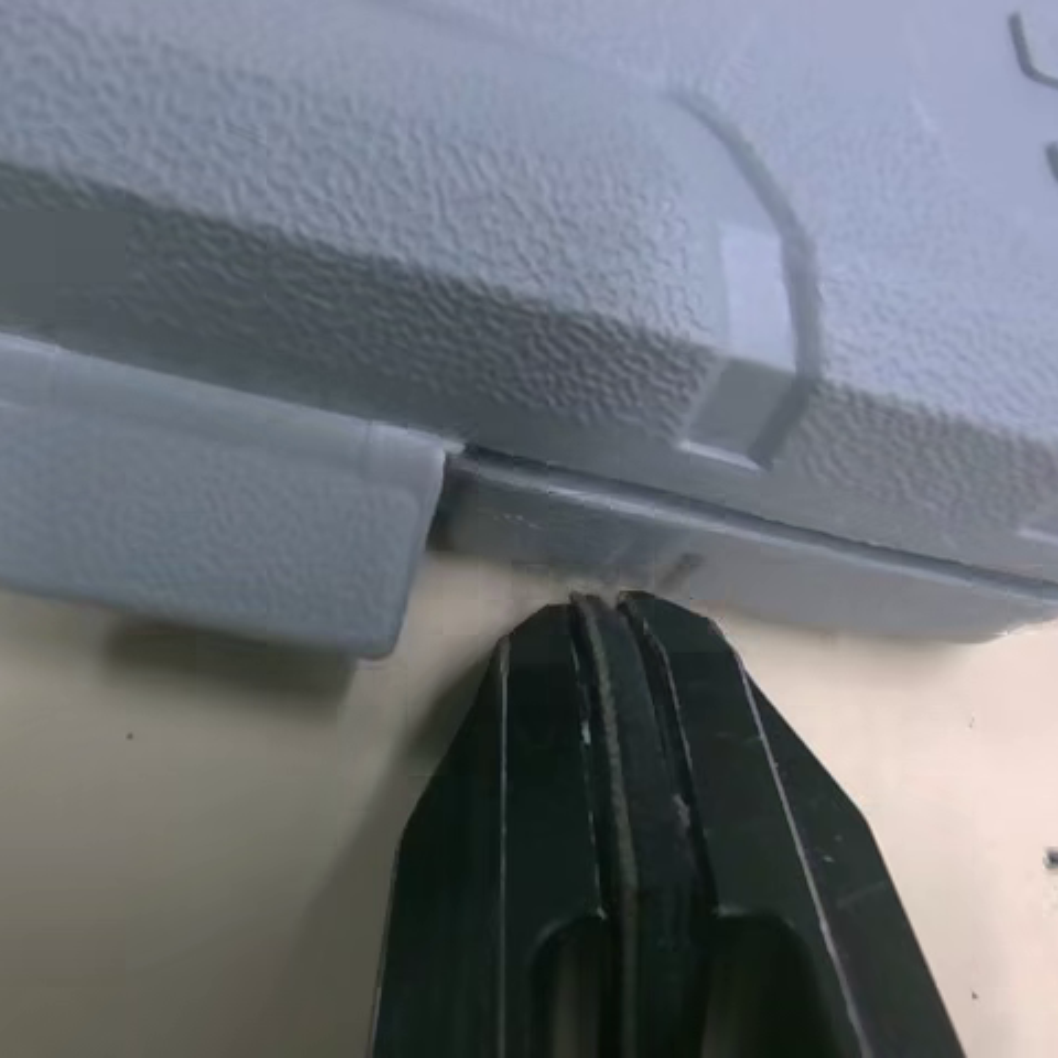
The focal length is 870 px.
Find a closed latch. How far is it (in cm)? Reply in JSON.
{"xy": [175, 497], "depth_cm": 7.0}
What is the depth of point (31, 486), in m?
0.068
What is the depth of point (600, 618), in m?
0.081
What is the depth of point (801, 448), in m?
0.071
